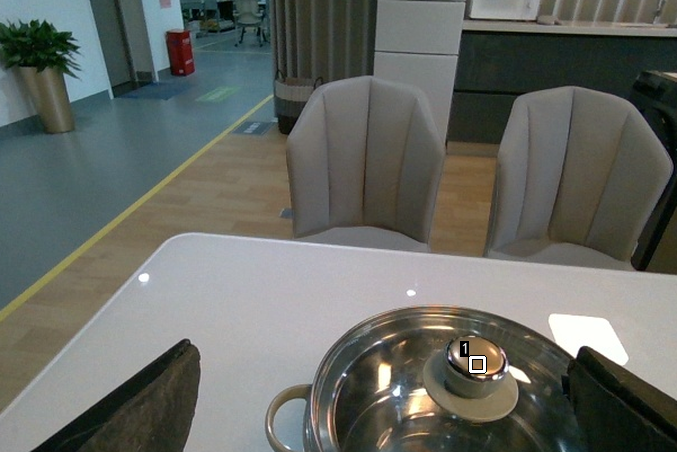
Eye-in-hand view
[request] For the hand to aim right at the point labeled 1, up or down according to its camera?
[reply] down
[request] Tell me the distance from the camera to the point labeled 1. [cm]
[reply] 31.1
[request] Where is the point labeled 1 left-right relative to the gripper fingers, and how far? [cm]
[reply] 8.6 right
